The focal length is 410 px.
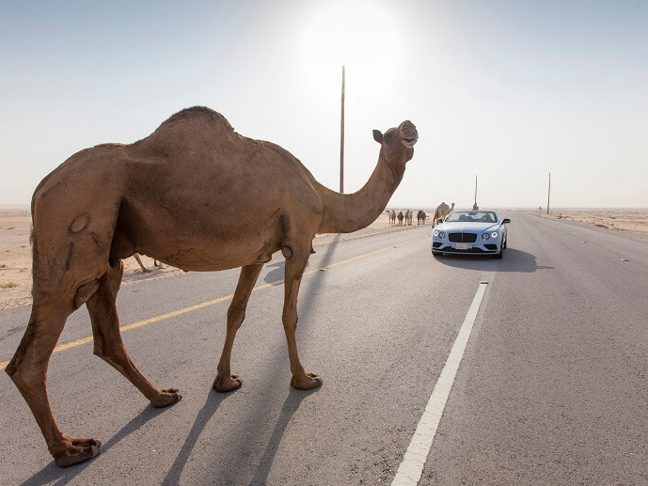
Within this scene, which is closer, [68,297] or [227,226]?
[68,297]

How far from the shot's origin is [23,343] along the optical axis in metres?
2.46

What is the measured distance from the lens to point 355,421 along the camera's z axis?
306cm

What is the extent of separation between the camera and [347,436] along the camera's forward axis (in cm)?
285

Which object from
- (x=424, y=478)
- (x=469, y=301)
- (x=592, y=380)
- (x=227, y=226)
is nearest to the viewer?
(x=424, y=478)

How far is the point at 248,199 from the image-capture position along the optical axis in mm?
3141

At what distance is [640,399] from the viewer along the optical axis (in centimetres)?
348

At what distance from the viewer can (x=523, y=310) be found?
657cm

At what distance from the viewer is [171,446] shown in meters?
2.76

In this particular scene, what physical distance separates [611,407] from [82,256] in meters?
4.13

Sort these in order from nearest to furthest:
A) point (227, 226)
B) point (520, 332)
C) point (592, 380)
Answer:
point (227, 226)
point (592, 380)
point (520, 332)

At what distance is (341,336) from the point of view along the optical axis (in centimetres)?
519

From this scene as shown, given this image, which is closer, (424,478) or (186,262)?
(424,478)

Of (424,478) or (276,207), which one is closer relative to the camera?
(424,478)

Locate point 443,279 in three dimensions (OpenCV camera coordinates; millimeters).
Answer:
(2762, 849, 9405)

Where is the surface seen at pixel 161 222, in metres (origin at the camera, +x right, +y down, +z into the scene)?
(-1.13, -0.14, 2.82)

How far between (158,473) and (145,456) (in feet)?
0.76

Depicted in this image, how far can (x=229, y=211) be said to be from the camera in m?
3.02

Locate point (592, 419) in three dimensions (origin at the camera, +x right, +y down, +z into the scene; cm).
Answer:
(205, 135, 311)

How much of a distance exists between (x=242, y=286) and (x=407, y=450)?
206 centimetres

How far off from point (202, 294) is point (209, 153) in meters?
5.00

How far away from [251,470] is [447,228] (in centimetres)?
1209

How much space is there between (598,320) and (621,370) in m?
2.19
